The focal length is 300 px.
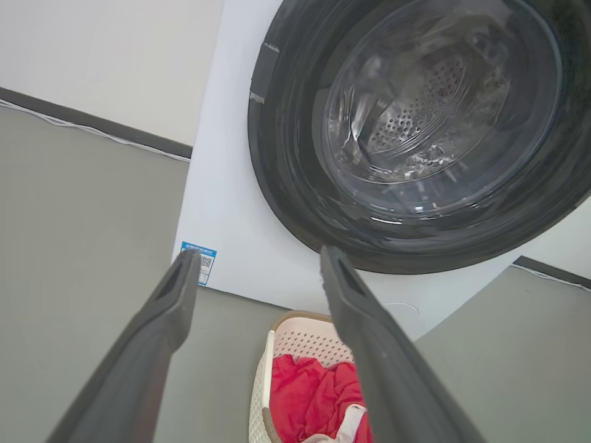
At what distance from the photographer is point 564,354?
91.8cm

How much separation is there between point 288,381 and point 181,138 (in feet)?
2.651

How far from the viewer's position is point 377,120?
17.36 inches

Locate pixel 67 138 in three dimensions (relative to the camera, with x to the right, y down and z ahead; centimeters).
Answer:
(-68.7, -25.2, 82.4)

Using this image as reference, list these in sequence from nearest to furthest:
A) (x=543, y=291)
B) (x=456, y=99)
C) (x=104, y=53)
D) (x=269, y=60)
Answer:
(x=269, y=60) < (x=456, y=99) < (x=104, y=53) < (x=543, y=291)

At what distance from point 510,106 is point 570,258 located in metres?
1.069

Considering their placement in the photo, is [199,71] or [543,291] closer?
[199,71]

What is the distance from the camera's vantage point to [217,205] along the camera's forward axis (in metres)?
0.479

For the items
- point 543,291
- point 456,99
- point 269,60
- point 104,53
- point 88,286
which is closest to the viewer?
point 269,60

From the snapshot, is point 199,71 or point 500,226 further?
point 199,71

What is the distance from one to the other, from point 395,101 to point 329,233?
0.212m

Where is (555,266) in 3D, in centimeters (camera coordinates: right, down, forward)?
(96.5, 16.8, 119.9)

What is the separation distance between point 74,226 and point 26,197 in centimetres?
14.4

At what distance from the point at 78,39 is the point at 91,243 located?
60.9cm

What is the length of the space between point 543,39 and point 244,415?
2.135ft

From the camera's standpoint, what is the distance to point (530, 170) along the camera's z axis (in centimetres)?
43.2

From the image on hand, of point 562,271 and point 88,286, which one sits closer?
point 88,286

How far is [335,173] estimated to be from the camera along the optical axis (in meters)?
0.458

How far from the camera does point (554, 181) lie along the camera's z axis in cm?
42.9

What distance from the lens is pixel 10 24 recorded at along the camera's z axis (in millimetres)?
704

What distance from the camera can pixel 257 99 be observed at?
13.67 inches

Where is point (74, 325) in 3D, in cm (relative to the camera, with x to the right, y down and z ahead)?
(-37.8, 18.0, 47.7)

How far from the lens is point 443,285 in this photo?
60.6 cm
